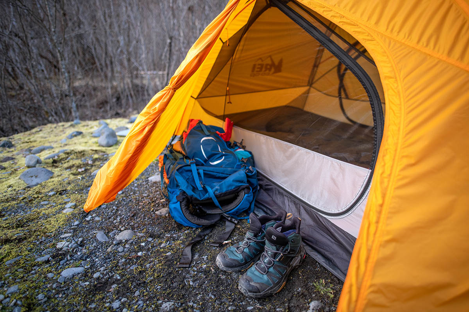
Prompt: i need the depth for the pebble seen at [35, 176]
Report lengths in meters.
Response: Around 1.69 metres.

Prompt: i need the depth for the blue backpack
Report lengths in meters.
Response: Around 1.37 metres.

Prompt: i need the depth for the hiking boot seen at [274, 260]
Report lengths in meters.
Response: Around 0.99 metres.

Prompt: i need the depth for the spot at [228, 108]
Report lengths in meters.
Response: Around 1.69 metres.

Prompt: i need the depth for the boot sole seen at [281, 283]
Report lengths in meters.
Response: Around 0.97 metres.

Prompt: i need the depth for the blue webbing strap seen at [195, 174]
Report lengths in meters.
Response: Around 1.31 metres.

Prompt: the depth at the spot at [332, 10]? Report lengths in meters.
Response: Around 0.88 metres.

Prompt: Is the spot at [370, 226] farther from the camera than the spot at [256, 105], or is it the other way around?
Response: The spot at [256, 105].

